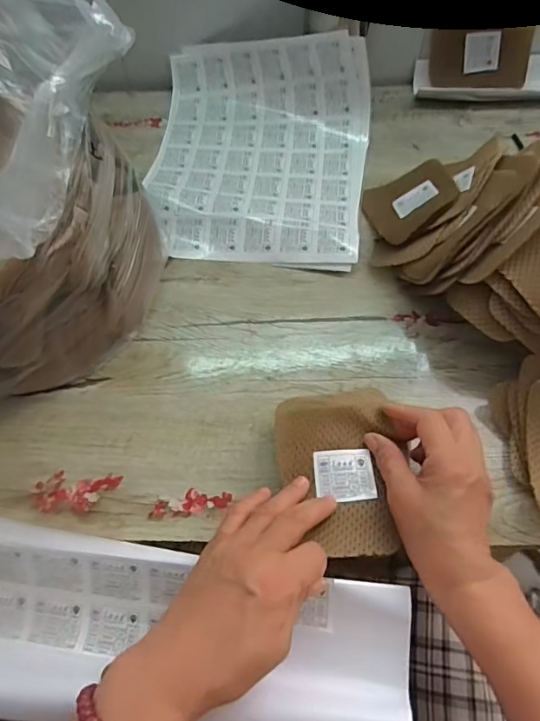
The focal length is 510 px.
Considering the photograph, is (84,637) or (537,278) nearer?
(84,637)

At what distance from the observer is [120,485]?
0.437 metres

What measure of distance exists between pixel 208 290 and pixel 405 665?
14.85 inches

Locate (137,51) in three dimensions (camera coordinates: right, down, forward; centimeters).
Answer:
(-18.3, -42.7, 70.7)

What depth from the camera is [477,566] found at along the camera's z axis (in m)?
0.325

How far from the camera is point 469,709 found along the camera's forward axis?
14.44 inches

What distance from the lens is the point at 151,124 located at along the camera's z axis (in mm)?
703

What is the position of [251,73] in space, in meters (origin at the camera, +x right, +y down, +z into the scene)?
(-0.024, -0.376, 0.669)

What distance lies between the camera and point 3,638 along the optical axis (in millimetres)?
387

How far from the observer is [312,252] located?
21.54 inches

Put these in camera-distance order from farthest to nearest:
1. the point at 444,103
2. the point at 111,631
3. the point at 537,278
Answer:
the point at 444,103
the point at 537,278
the point at 111,631

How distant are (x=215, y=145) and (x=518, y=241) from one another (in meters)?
0.408

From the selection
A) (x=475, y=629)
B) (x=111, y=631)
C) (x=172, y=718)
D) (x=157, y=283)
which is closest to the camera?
(x=172, y=718)

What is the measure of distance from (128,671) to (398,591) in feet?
0.584

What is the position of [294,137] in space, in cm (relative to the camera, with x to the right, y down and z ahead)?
(3.2, -28.6, 65.8)

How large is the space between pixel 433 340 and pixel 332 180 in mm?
247

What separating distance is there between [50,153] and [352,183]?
408 mm

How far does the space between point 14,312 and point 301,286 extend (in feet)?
0.917

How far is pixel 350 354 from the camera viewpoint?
0.498 meters

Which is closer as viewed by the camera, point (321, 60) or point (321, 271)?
point (321, 271)

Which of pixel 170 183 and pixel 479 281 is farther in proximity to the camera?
pixel 170 183

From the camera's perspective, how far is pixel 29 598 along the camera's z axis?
38.5 centimetres

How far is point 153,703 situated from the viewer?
269 mm
